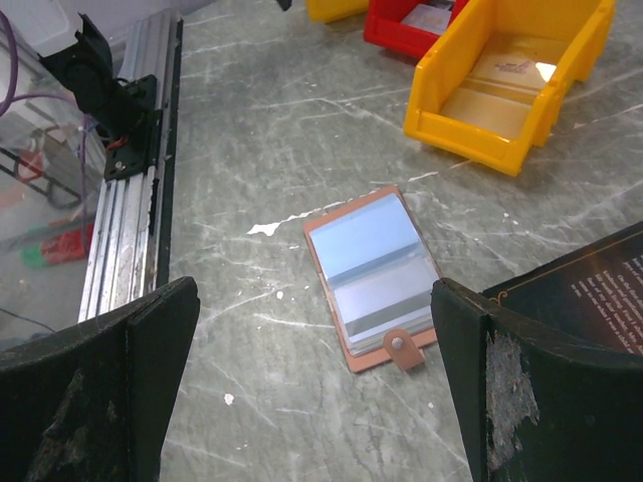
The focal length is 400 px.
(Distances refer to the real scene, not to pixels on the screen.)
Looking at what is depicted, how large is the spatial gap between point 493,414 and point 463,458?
0.233 m

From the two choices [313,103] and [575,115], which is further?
[313,103]

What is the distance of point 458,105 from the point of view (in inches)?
16.29

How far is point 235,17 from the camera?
2.154 ft

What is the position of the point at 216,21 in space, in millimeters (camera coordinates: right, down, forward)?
(-193, -371, 671)

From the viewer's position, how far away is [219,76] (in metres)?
0.595

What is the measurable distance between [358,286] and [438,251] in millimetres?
81

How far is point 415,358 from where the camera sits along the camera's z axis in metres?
0.310

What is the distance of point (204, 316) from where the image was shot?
411mm

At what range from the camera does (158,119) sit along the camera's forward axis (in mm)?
594

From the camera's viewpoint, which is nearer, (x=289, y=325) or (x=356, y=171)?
(x=289, y=325)

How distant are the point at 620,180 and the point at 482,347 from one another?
331 mm

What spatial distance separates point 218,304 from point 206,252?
0.069 metres

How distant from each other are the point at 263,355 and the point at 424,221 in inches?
7.85

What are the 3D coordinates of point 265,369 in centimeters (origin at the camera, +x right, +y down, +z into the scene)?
(-5.9, 12.1, 36.5)

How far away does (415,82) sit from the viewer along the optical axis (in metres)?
0.373

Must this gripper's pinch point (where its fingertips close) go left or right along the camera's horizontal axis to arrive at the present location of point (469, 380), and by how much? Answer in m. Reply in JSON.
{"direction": "right", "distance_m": 0.042}

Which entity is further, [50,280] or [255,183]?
[50,280]

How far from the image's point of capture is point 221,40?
639mm

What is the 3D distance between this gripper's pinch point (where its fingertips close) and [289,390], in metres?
0.234

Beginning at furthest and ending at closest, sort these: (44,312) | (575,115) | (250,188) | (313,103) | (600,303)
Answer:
(44,312)
(313,103)
(250,188)
(575,115)
(600,303)

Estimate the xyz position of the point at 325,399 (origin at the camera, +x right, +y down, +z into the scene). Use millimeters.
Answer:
(-3, 137, 336)

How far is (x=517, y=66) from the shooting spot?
1.347 ft

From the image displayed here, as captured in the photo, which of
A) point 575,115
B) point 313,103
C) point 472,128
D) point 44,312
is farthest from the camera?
point 44,312

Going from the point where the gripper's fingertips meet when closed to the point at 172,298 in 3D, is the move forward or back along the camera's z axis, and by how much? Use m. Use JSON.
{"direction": "back", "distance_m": 0.022}

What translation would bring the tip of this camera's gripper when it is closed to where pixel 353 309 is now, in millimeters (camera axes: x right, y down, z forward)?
(25, 47, 203)

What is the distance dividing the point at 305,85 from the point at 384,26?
122 mm
